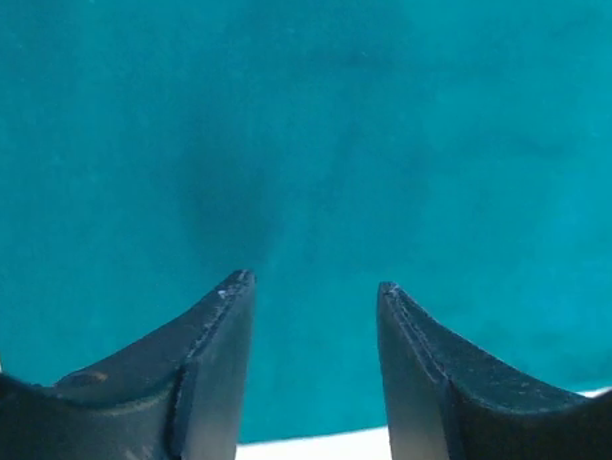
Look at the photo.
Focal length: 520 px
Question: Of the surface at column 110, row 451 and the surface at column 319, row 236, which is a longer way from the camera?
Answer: The surface at column 319, row 236 is further away.

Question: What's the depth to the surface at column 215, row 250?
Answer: I'd say 207 mm.

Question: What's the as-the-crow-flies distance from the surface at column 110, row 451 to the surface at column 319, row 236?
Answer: Just about 166 mm.

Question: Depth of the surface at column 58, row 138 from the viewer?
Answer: Estimated at 184 mm.

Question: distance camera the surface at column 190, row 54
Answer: I'd say 187 mm.

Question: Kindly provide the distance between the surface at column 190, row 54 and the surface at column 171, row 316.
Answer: roughly 101 mm

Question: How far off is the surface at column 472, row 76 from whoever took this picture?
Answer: Maybe 212 mm.

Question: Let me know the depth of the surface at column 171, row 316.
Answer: Close to 209 mm.

